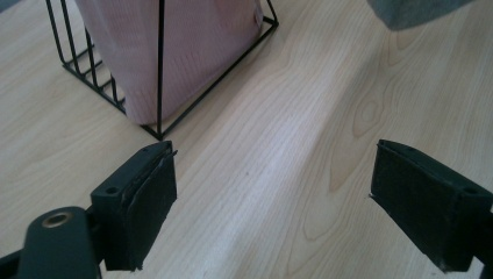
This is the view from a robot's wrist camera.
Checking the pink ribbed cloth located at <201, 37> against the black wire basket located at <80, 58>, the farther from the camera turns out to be the black wire basket.
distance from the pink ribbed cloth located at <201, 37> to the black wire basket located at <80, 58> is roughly 17 centimetres
